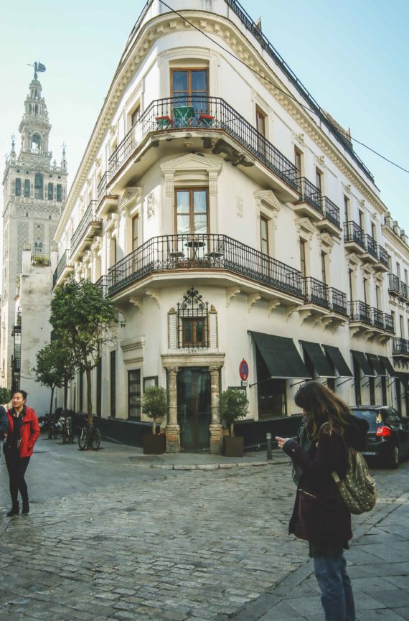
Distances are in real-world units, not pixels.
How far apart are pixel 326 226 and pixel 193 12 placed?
1163 centimetres

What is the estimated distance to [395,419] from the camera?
14.4 m

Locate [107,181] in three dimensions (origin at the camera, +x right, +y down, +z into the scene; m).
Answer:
(-4.01, -5.38, 22.84)

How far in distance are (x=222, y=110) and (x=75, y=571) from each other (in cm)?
1562

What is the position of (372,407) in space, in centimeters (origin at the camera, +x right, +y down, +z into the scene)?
(426, 246, 1389)

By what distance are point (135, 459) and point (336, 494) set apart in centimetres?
1258

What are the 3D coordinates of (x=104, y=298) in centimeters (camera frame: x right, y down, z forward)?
(-362, -44, 1989)

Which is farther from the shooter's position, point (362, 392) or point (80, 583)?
point (362, 392)

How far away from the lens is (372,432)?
43.0ft

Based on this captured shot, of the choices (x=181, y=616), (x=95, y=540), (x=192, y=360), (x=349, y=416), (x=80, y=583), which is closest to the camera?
(x=349, y=416)

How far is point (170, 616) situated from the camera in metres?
4.34

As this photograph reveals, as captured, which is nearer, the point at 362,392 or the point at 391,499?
the point at 391,499

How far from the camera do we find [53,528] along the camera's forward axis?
7395mm

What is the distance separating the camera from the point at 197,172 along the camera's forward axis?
1775cm

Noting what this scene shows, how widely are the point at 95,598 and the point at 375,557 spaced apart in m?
2.93

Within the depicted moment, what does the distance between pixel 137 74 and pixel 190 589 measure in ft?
62.4

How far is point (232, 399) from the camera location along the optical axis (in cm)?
1611

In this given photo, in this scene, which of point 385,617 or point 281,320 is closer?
point 385,617

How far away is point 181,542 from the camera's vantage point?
21.6 feet

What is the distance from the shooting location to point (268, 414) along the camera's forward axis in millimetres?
19746

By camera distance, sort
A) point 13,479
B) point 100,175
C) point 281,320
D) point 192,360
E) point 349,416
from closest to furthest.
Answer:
1. point 349,416
2. point 13,479
3. point 192,360
4. point 281,320
5. point 100,175

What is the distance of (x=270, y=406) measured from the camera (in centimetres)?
2001

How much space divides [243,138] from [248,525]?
14283 mm
